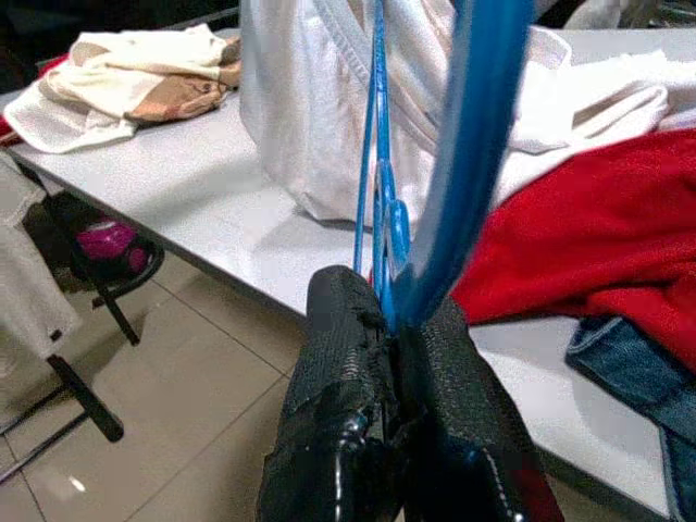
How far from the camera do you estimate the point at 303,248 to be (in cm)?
29.9

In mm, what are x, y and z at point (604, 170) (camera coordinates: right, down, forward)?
(123, -40, 208)

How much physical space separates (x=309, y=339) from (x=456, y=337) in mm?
23

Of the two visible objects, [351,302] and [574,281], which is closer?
[351,302]

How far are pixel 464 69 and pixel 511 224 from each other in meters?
0.184

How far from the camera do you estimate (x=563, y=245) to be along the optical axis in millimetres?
203

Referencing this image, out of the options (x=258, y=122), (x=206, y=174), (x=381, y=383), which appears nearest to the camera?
(x=381, y=383)

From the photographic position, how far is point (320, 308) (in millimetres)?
75

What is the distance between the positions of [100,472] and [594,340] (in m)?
1.054

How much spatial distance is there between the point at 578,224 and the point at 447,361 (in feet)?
0.556

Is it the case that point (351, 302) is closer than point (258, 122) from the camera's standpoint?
Yes

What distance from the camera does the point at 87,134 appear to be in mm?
593

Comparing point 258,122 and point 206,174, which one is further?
point 206,174

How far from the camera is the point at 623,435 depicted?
0.169 meters

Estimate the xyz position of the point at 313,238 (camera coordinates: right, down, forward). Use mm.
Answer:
(-23, -11, 306)

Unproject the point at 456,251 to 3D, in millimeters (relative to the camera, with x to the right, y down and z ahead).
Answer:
(15, 0, 60)

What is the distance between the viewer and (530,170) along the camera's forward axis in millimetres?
231

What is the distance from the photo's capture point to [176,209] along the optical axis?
385 mm

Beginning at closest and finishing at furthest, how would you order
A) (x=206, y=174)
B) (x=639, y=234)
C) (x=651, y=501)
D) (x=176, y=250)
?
(x=651, y=501) < (x=639, y=234) < (x=176, y=250) < (x=206, y=174)

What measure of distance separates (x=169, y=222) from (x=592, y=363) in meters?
0.322

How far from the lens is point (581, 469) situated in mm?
165

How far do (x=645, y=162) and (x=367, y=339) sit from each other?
19.5cm

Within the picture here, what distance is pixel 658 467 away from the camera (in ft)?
0.522
